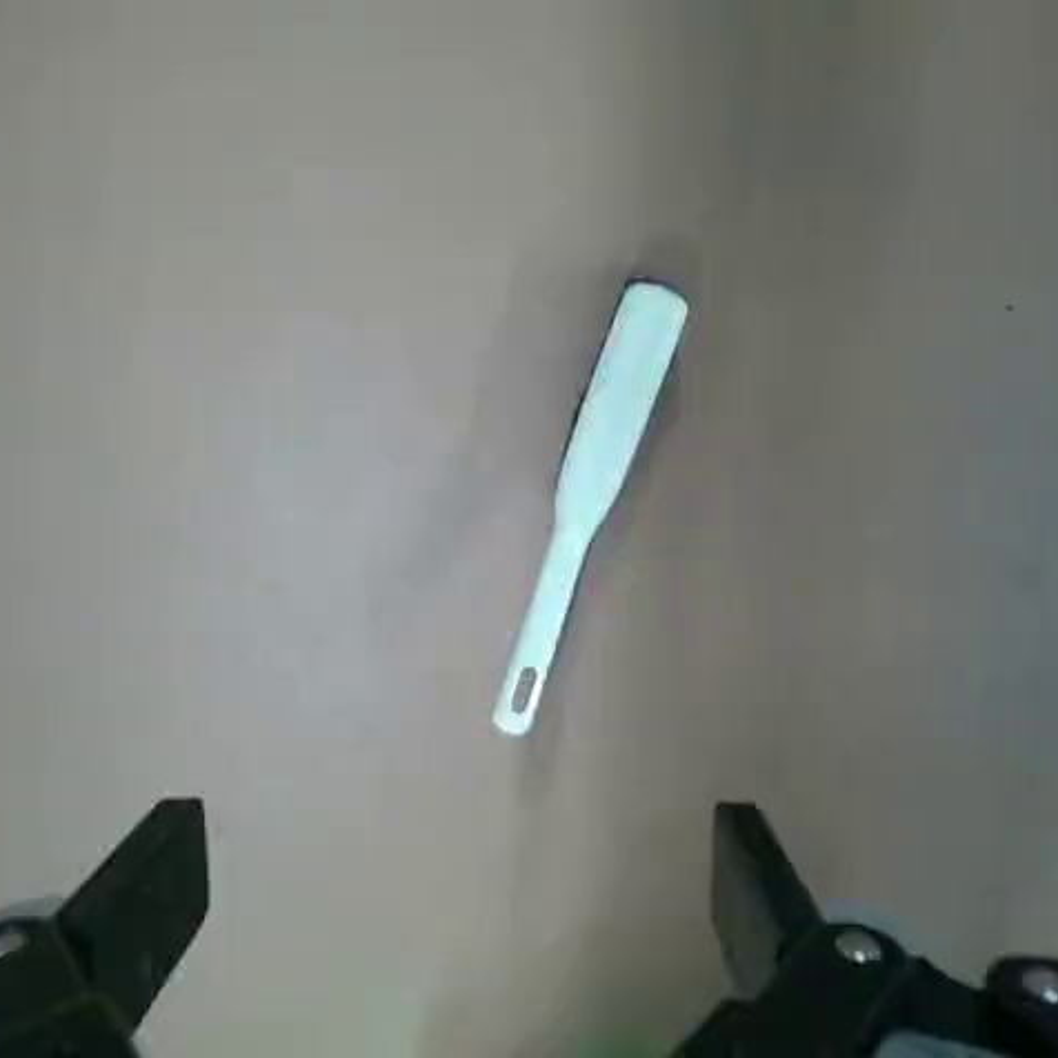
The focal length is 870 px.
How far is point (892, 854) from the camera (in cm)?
62.6
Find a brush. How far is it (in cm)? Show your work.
Location: (647, 323)
Edge pixels: (496, 725), (663, 284)
Size in the image = √((663 - 496)² + (725 - 284)²) = 472 px
Real size ≈ 27.6 cm
Depth = focal length × real size / size in the image = 870 × 27.6 / 472 = 50.9 cm
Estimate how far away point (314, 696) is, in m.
0.60
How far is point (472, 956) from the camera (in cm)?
64.8
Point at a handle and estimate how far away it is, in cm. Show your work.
Location: (518, 701)
Edge pixels: (507, 734), (572, 533)
Size in the image = √((572 - 507)² + (734 - 533)²) = 211 px
Real size ≈ 12.6 cm
Depth = focal length × real size / size in the image = 870 × 12.6 / 211 = 52.0 cm
